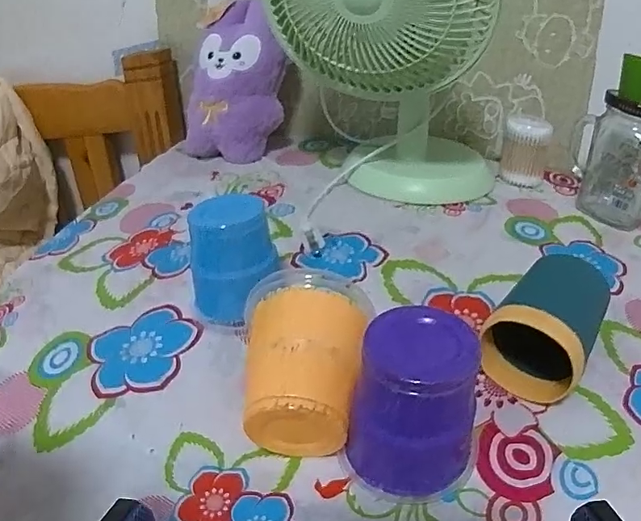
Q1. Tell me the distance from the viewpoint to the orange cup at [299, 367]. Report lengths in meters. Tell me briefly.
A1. The orange cup at [299, 367] sits 0.239 metres from the camera.

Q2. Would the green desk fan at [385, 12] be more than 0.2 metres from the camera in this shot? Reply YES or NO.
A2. YES.

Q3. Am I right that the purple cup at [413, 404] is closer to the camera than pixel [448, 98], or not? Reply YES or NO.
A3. YES.

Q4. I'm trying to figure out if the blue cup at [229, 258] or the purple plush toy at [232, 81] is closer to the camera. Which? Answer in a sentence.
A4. Weighing the blue cup at [229, 258] against the purple plush toy at [232, 81] for camera distance, the nearer is the blue cup.

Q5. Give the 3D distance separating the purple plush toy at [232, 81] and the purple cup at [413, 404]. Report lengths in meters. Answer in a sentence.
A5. A string stretched from the purple plush toy at [232, 81] to the purple cup at [413, 404] would measure 0.503 metres.

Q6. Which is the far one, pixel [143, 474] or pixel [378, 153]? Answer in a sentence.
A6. Looking at pixel [143, 474] and pixel [378, 153], the one further back is pixel [378, 153].

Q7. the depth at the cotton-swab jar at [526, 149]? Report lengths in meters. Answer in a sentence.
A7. The distance from the camera to the cotton-swab jar at [526, 149] comes out to 0.535 metres.

